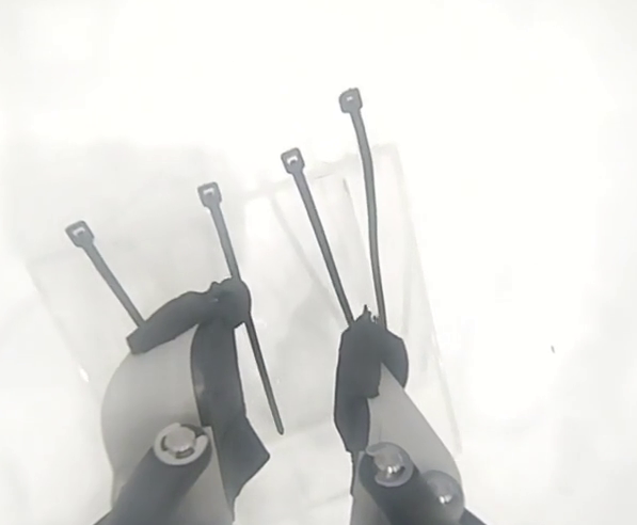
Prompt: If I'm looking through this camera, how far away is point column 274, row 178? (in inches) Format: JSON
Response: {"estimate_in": 6.4}

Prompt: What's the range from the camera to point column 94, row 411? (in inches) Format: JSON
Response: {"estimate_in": 6.2}

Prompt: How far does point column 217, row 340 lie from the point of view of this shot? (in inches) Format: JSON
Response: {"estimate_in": 4.6}

